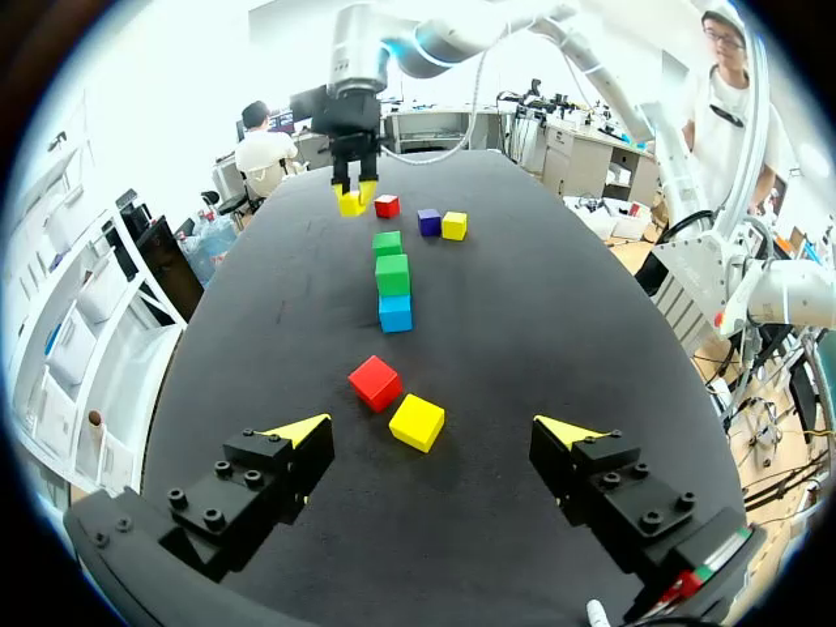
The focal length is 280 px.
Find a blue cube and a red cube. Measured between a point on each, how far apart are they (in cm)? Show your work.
Blue cube: at (393, 307), depth ≈ 26.5 cm
Red cube: at (375, 382), depth ≈ 21.5 cm
Offset across the image ≈ 6.2 cm
Depth offset = 26.5 − 21.5 = 5.0 cm
Straight-line distance = √(offset across the image² + depth offset²) = √(6.2² + 5.0²) = 8.0 cm
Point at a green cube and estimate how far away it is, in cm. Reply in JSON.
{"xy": [393, 267], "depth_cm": 26.1}
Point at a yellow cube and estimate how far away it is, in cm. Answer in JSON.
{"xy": [416, 423], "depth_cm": 19.1}
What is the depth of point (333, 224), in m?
0.450
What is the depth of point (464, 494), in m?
0.177
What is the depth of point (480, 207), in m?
0.469
